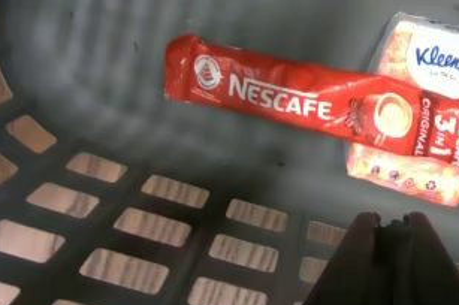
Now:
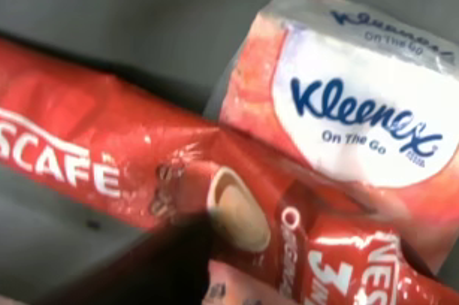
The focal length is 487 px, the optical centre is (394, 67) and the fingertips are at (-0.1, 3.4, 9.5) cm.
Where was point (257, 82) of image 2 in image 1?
[399, 53]
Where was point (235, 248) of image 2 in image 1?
[391, 137]
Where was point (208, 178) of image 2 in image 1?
[375, 102]
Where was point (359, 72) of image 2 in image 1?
[444, 42]
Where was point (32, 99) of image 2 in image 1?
[282, 75]
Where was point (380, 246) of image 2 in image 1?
out of view
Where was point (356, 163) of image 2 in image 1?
[445, 87]
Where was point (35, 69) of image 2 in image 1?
[281, 62]
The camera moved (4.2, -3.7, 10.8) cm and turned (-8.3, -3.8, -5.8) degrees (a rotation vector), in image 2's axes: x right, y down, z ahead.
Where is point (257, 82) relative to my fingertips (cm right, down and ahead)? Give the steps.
Match in image 1: (399, 53)
Lens distortion: small
With the camera's turn undone = (399, 53) rotated by (8.3, 3.8, 5.8) degrees = (437, -16)
Shift in x = 437 - 257 = 180 px
Pixels from centre = 437 - 394 = 43 px
Depth = (focal length × move right - pixels from centre × move ahead) / shift = (487 × 4.2 - 43 × 10.8) / 180 = (2045.4 - 464.4) / 180 = 1581 / 180 = 8.8 cm
Right of the camera = (x - centre x) × depth / focal length = (257 - 394) × 8.8 / 487 = -2.5 cm
Down from the camera = (y - centre y) × depth / focal length = (82 - 67) × 8.8 / 487 = 0.3 cm
From the fingertips = (right, down, depth) - fingertips = (-2.5, 0.3, 8.8) - (-0.1, 3.4, 9.5) = (-2.4, -3.1, -0.7) cm
Is that point where the fingertips would close? no
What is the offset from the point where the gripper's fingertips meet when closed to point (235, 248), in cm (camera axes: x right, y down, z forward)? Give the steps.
Match in image 1: (391, 137)
Lens distortion: small
With the camera's turn undone = (391, 137) rotated by (8.3, 3.8, 5.8) degrees = (420, 67)
Shift in x = 420 - 235 = 185 px
Pixels from centre = 420 - 394 = 26 px
Depth = (focal length × move right - pixels from centre × move ahead) / shift = (487 × 4.2 - 26 × 10.8) / 185 = (2045.4 - 280.8) / 185 = 1764.6 / 185 = 9.5 cm
Right of the camera = (x - centre x) × depth / focal length = (235 - 394) × 9.5 / 487 = -3.1 cm
Down from the camera = (y - centre y) × depth / focal length = (248 - 67) × 9.5 / 487 = 3.5 cm
From the fingertips = (right, down, depth) - fingertips = (-3.1, 3.5, 9.5) - (-0.1, 3.4, 9.5) = (-3.0, 0.1, 0.0) cm
Is that point where the fingertips would close? maybe
